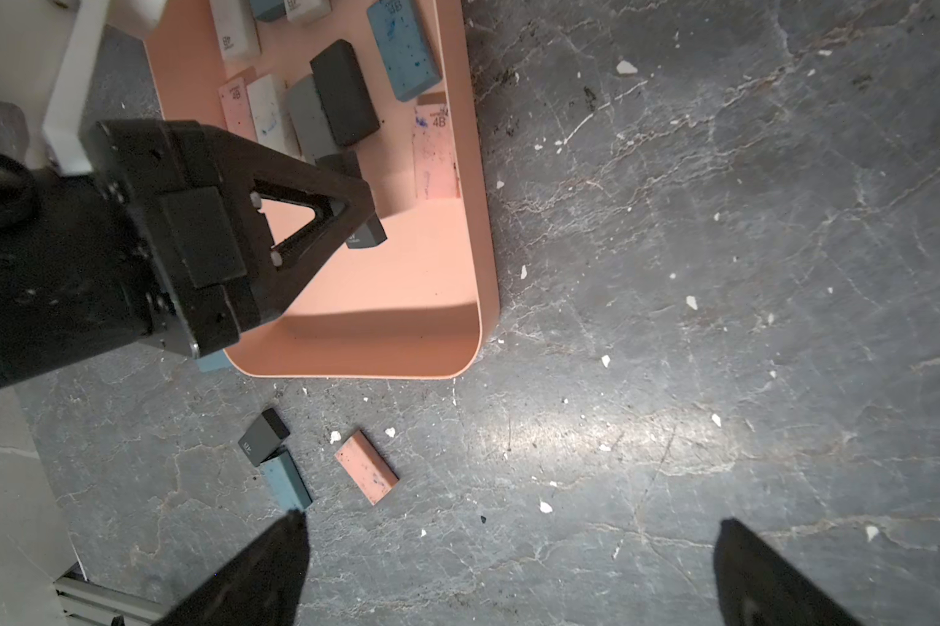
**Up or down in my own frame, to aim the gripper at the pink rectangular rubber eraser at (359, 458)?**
Down.

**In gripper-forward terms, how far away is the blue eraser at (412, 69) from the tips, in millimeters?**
Roughly 179 millimeters.

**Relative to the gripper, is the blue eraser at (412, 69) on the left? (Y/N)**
Y.

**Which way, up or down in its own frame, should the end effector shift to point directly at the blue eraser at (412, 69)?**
Up.

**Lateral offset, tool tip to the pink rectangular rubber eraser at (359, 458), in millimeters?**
Left 111 millimeters.

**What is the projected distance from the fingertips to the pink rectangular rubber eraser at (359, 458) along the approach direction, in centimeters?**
Roughly 14.9 centimeters.

